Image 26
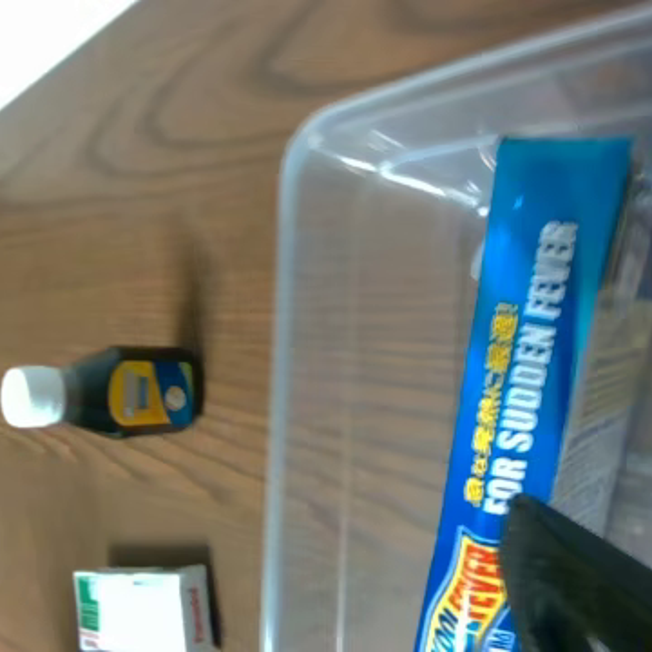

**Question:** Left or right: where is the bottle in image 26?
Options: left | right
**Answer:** left

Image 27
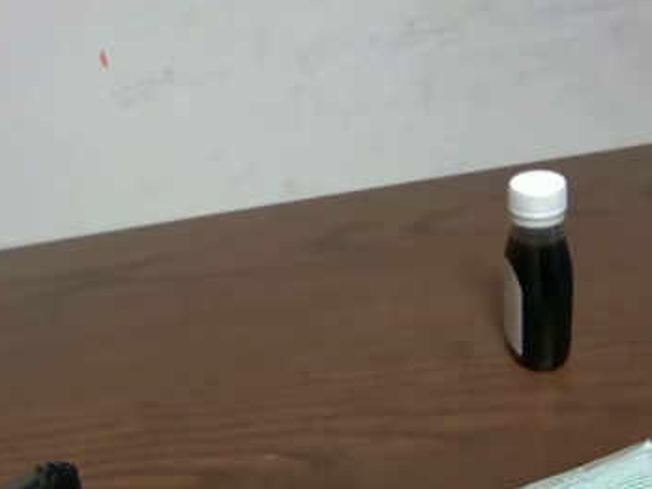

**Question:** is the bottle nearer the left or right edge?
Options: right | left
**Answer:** right

